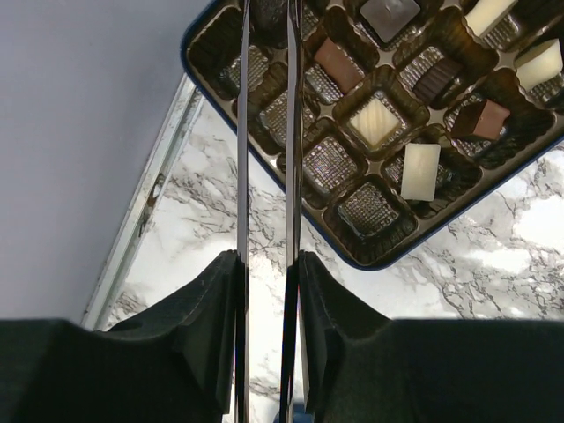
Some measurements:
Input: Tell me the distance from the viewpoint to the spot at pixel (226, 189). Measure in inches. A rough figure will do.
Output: 11 inches, roughly.
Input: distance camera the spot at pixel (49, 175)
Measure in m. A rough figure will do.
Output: It's 0.23 meters away.
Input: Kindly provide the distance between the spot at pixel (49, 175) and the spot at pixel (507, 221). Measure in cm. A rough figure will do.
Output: About 31 centimeters.
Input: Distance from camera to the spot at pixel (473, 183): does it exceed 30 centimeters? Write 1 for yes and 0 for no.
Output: 0
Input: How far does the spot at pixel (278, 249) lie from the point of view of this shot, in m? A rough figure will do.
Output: About 0.27 meters from the camera.
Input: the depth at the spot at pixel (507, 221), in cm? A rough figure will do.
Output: Looks like 23 centimeters.
